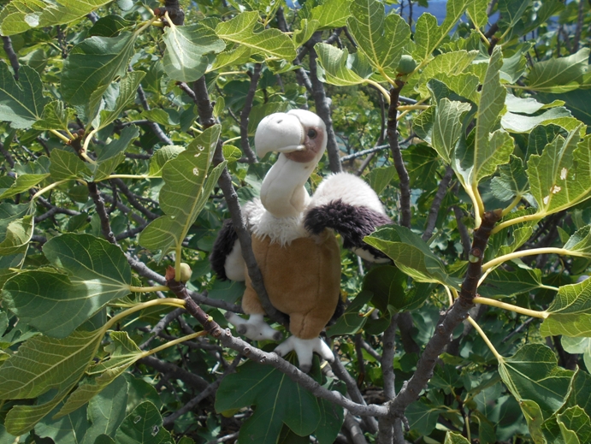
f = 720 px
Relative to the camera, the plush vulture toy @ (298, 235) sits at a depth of 92 centimeters.
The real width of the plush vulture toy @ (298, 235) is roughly 21 centimeters.
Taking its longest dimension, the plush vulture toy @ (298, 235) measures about 31 centimeters.
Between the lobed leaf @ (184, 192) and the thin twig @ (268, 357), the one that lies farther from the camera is the thin twig.
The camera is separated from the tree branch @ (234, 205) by 84 centimeters.
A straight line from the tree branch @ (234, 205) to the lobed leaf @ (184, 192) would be 15 centimeters long.
